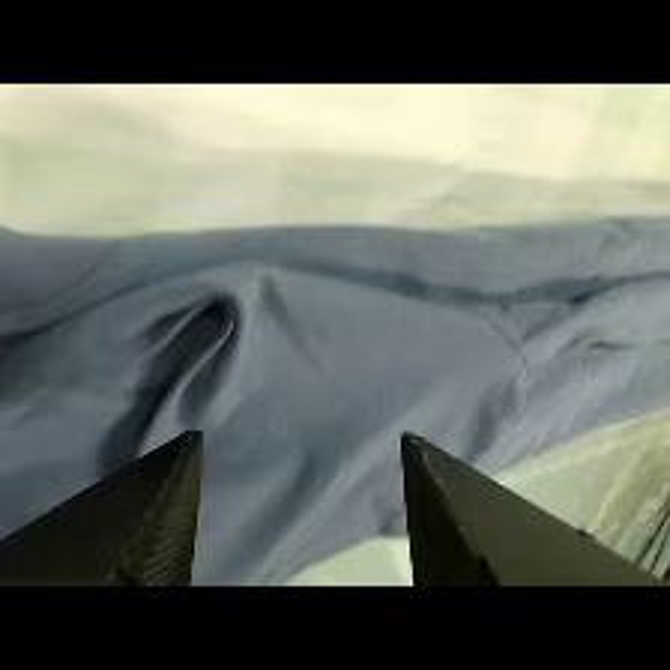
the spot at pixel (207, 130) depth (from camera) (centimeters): 20
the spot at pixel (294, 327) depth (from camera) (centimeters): 26
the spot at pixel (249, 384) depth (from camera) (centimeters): 25
